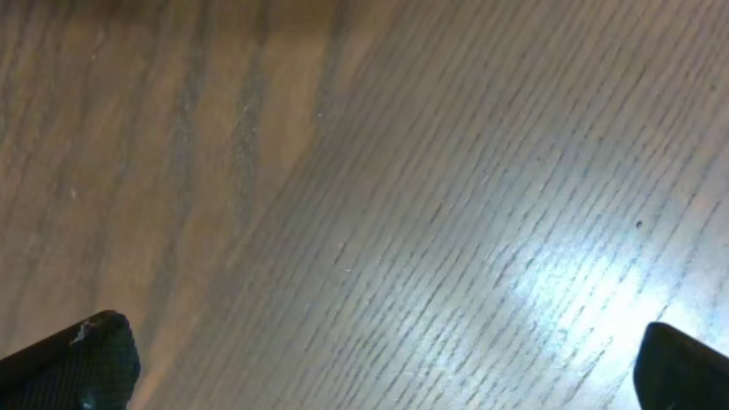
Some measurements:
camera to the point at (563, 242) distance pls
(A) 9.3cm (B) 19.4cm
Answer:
(B) 19.4cm
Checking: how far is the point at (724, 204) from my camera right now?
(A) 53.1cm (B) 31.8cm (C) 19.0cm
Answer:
(C) 19.0cm
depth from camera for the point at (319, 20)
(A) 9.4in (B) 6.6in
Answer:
(B) 6.6in
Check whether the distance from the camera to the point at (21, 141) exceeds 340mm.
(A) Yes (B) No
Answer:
(B) No
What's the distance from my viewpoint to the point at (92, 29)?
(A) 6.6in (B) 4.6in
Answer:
(A) 6.6in
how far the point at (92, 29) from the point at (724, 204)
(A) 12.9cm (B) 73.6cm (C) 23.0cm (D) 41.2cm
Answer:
(C) 23.0cm
